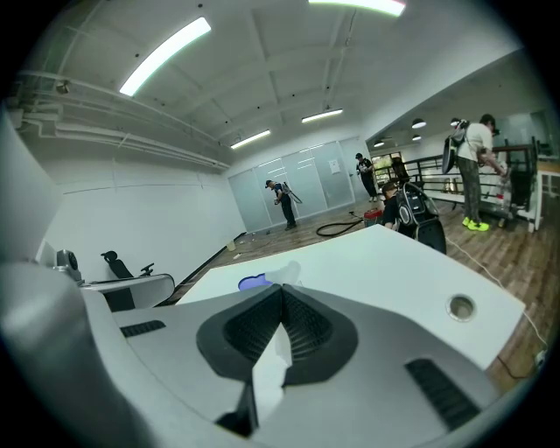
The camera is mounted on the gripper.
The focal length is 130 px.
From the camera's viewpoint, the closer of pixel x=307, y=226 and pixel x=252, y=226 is pixel x=307, y=226.
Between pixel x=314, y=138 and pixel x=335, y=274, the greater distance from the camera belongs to pixel x=314, y=138.
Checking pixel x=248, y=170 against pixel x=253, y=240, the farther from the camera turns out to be pixel x=248, y=170.
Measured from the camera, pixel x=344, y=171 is 4.2 m away.
